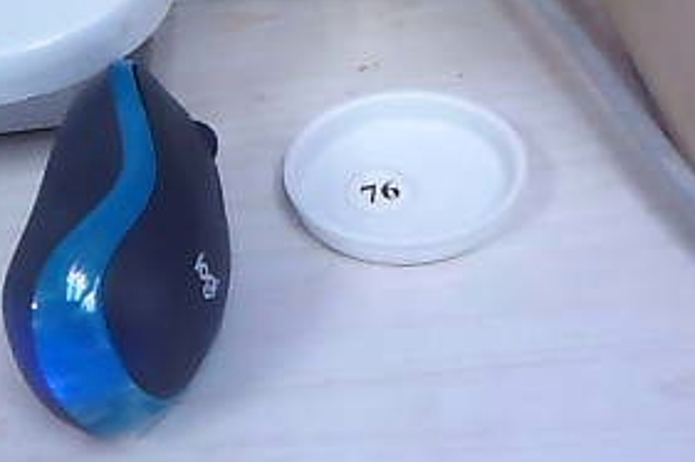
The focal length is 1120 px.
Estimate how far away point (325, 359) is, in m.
0.275
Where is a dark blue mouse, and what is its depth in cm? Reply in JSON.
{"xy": [115, 290], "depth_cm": 23.5}
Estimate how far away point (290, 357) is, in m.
0.277
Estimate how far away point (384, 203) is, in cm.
31.1
